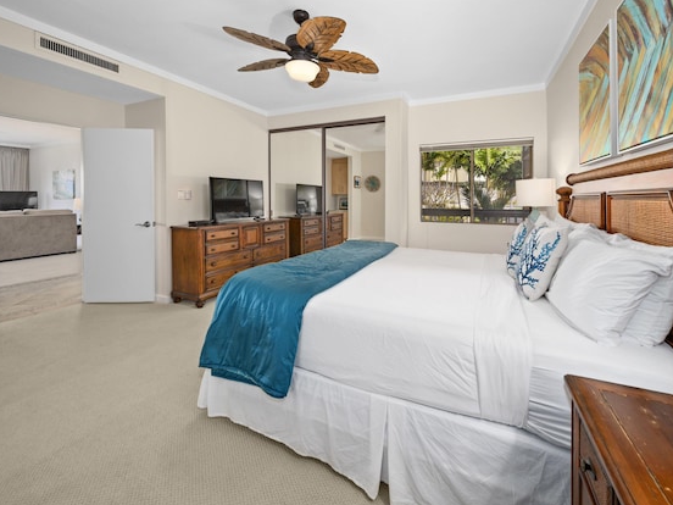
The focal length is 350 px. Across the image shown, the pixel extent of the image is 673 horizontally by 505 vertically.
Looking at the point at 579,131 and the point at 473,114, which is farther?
the point at 473,114

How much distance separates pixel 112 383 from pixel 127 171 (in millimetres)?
2820

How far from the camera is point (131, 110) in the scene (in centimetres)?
462

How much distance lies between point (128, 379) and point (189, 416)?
0.74m

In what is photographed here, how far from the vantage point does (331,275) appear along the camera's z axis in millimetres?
2075

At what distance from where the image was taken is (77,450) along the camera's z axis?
1.81 m

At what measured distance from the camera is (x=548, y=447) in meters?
1.19

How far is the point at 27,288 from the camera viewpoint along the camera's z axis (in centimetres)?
501

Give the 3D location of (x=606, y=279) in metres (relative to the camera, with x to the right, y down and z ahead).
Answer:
(1.00, 0.10, 1.25)

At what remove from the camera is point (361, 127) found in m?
5.06

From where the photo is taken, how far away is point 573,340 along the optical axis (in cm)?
122

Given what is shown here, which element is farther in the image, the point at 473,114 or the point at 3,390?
the point at 473,114

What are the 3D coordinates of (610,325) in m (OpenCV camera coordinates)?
(0.97, 0.26, 1.19)

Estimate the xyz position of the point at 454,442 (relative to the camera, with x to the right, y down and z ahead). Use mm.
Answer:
(459, 736, 1333)

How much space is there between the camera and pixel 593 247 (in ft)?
4.83

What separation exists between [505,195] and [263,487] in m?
4.28

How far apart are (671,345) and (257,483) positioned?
1.74 metres

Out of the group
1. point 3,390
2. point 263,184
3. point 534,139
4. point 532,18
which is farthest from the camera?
point 263,184

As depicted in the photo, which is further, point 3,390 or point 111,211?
point 111,211

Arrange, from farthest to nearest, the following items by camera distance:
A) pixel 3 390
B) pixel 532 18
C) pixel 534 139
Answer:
pixel 534 139, pixel 532 18, pixel 3 390

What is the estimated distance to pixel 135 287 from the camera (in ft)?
14.5

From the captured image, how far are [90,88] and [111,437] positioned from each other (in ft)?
12.7

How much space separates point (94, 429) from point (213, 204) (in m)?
3.02
